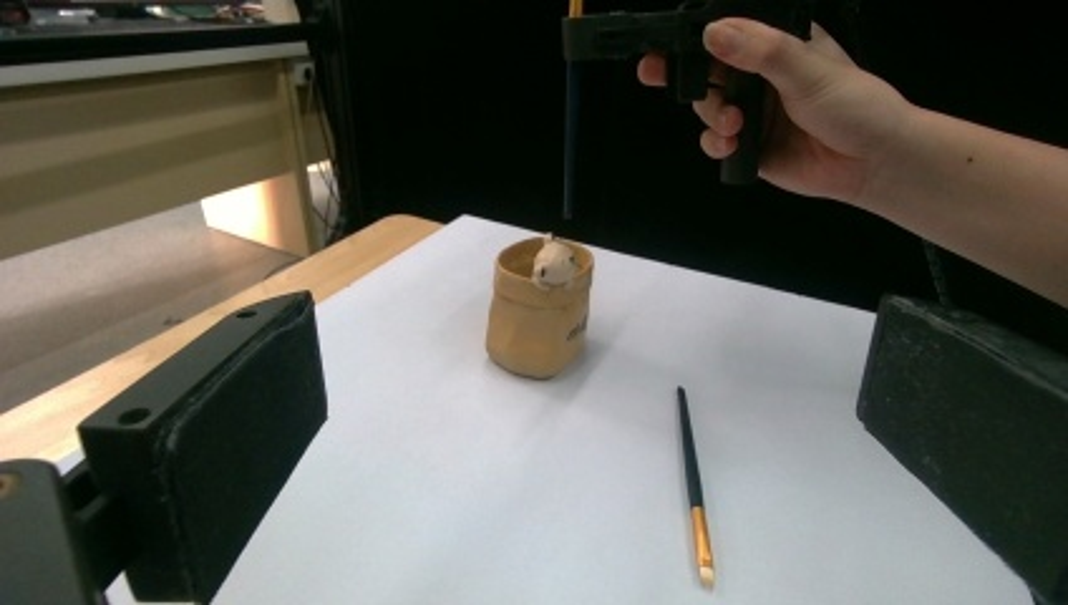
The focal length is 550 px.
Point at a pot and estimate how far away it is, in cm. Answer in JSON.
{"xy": [542, 308], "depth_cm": 37.1}
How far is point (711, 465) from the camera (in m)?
0.34
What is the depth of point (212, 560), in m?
0.06
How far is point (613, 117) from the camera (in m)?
1.02
